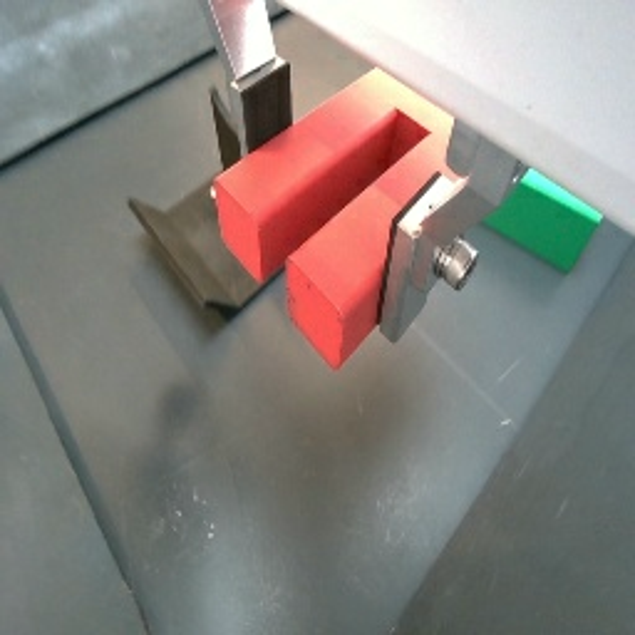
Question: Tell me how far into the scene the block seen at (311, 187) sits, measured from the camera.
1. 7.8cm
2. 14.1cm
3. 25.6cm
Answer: 2

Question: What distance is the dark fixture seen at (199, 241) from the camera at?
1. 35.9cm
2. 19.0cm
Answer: 1

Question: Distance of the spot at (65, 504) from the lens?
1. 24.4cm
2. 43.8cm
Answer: 1

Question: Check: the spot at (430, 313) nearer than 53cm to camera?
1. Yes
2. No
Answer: 1

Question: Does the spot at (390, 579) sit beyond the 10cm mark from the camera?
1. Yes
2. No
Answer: 1

